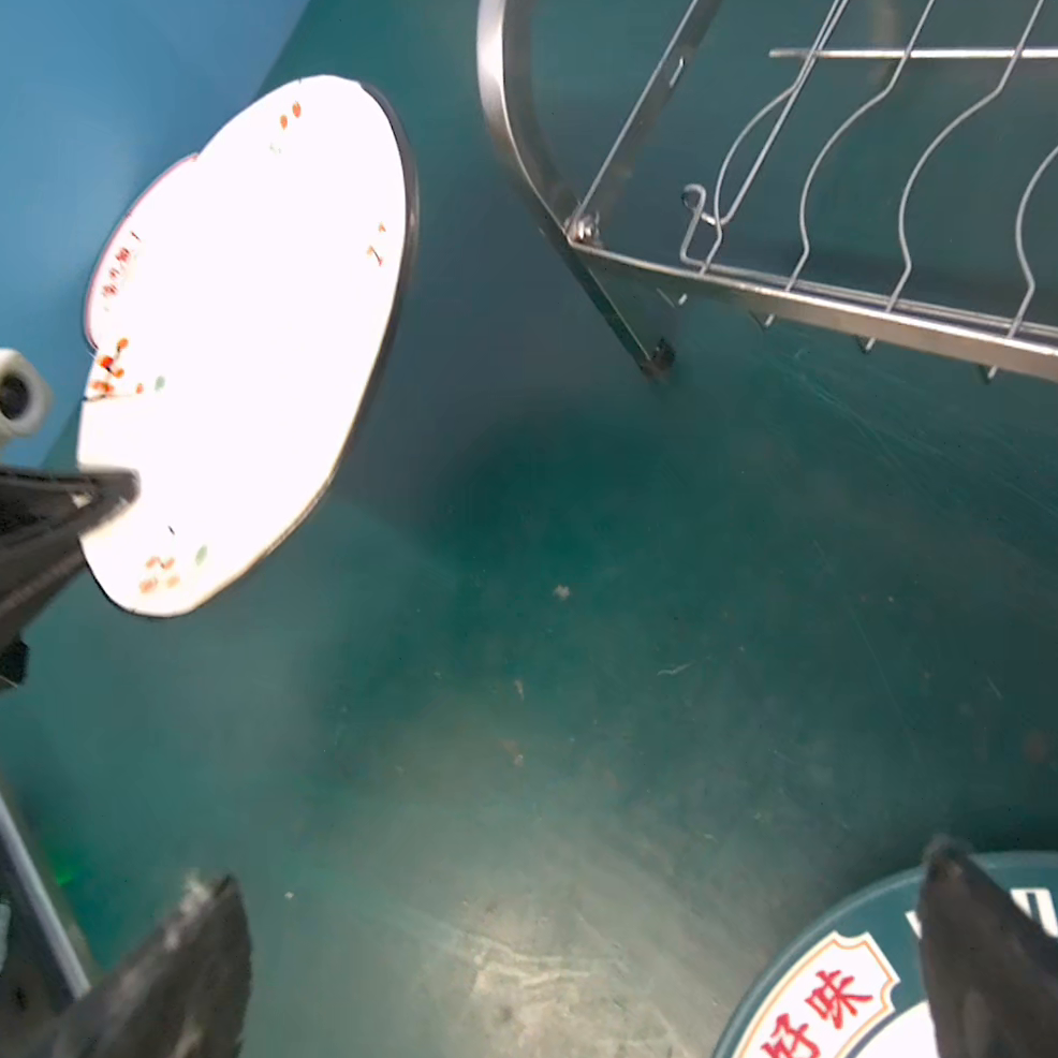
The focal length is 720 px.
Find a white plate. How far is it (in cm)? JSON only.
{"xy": [253, 313], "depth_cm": 28.6}
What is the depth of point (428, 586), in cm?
34.0
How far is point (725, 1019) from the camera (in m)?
0.22
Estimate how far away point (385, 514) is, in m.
0.37
